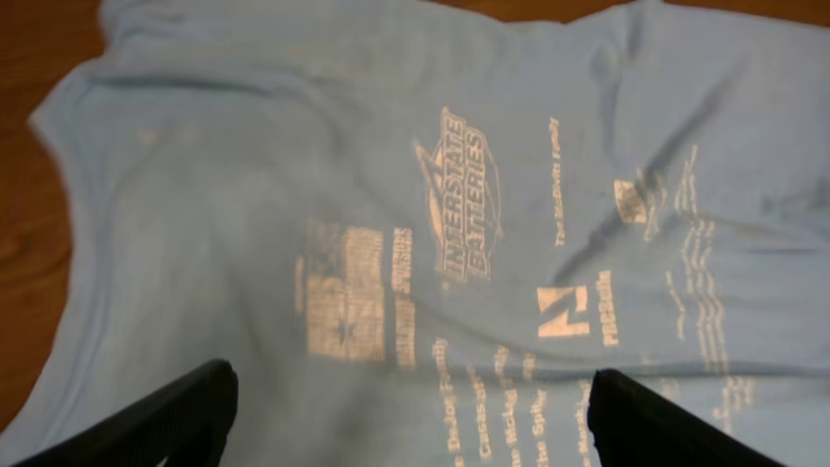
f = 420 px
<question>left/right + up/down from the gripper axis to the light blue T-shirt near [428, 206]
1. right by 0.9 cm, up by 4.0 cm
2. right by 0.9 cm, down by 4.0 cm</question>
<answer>2</answer>
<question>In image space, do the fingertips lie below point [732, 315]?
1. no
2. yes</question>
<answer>2</answer>
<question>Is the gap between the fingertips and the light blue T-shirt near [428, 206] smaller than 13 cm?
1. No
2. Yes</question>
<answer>1</answer>
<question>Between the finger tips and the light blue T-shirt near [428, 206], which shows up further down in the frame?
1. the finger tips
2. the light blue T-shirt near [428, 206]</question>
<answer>1</answer>
